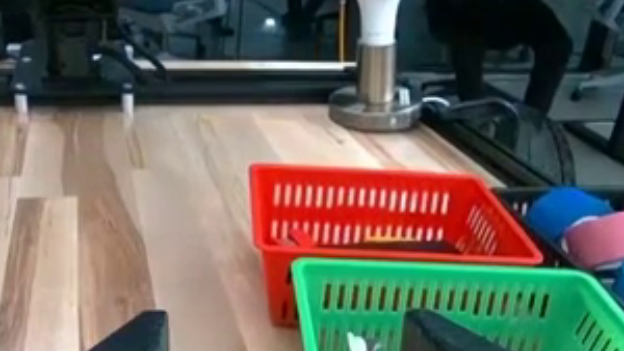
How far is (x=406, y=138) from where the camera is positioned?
710mm

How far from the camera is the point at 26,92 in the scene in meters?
0.664

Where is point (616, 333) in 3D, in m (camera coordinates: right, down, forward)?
(0.137, 0.072, 0.321)

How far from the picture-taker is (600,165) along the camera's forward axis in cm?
327.2

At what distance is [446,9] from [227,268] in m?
2.100

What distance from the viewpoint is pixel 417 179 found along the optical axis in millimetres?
459

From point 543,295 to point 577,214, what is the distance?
0.088 metres

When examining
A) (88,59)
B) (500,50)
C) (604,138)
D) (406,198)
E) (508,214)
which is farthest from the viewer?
(604,138)

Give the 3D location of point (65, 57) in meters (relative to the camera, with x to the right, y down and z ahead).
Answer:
(-0.253, -0.122, 0.676)

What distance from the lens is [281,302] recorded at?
0.376 m

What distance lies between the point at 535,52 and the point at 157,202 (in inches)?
90.83

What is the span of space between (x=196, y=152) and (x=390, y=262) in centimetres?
30.9

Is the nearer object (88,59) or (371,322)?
(371,322)

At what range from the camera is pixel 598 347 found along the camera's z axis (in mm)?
329

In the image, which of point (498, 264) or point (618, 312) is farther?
point (498, 264)

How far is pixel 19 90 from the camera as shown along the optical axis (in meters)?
0.660

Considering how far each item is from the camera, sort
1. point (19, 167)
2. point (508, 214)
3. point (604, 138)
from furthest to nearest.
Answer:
point (604, 138)
point (19, 167)
point (508, 214)

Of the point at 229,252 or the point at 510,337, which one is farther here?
the point at 229,252

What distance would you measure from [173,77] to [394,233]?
39.5 cm

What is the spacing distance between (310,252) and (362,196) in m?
0.108

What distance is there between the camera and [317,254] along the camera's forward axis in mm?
359

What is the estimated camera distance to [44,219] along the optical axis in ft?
1.518

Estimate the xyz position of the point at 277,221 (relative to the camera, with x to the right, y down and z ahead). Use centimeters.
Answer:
(-2.4, 3.1, 45.5)
